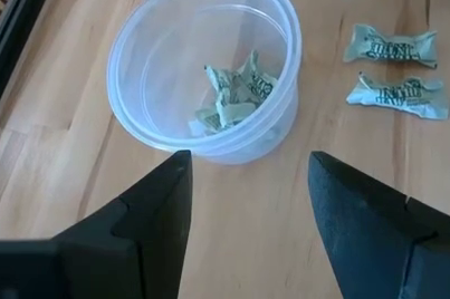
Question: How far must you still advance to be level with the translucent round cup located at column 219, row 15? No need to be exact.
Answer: approximately 13 cm

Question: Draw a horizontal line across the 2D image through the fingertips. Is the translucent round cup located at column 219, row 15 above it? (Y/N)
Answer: Y

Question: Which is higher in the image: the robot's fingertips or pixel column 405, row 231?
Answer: the robot's fingertips

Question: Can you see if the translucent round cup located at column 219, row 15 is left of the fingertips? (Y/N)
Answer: Y

